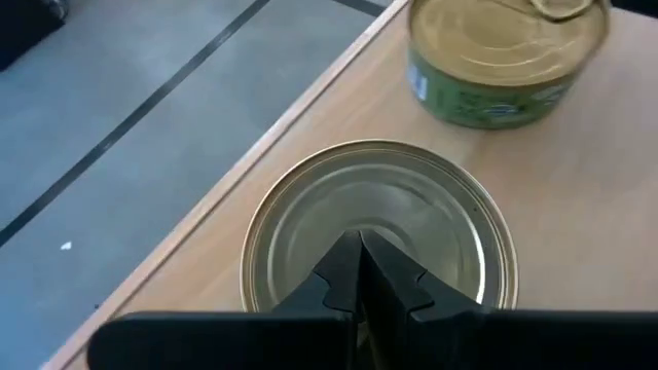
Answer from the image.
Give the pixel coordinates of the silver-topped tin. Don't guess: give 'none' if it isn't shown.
[386, 195]
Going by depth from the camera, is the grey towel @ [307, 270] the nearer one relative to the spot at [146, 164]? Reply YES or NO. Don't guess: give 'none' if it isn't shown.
none
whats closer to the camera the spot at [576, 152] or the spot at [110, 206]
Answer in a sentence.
The closer one is the spot at [576, 152].
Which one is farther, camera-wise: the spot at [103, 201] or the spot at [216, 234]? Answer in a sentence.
That's the spot at [103, 201].
